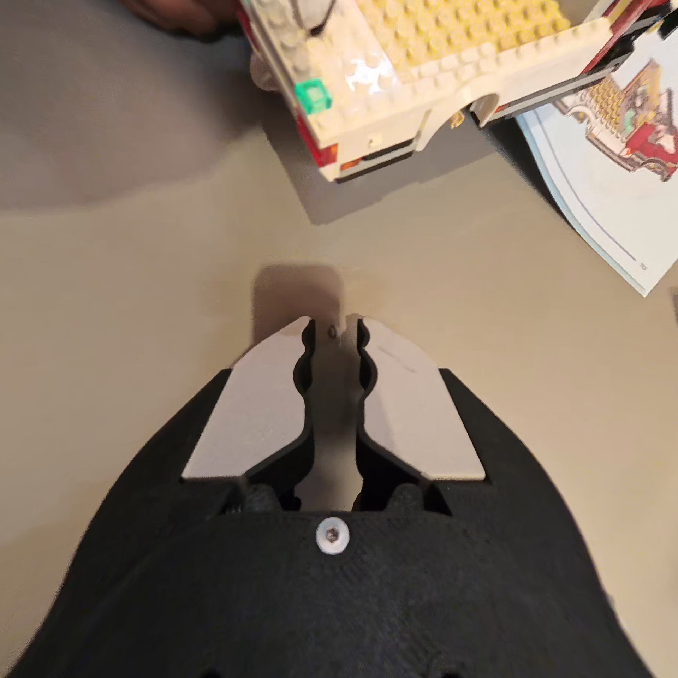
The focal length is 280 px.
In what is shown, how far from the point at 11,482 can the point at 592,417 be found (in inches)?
12.16

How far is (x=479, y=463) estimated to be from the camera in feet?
0.216

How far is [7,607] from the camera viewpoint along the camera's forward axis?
13.4 cm

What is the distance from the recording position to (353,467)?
152mm

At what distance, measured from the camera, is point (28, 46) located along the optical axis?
16.0 centimetres

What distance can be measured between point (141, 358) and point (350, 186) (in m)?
0.150

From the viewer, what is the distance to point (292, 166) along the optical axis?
0.542 ft

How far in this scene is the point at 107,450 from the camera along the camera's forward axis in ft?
0.474

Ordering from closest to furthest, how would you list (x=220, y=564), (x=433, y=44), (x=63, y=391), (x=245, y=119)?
(x=220, y=564), (x=433, y=44), (x=63, y=391), (x=245, y=119)

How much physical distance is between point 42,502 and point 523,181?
31.5 centimetres

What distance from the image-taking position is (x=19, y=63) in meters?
0.159

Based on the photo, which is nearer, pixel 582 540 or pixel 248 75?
pixel 582 540

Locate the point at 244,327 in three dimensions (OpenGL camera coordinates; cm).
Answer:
(-5.1, 0.6, -15.5)

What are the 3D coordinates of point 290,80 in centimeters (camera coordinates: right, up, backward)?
(-1.4, 7.4, -8.2)

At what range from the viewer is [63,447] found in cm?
14.3

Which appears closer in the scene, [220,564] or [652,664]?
[220,564]

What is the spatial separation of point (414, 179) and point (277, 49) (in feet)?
0.358
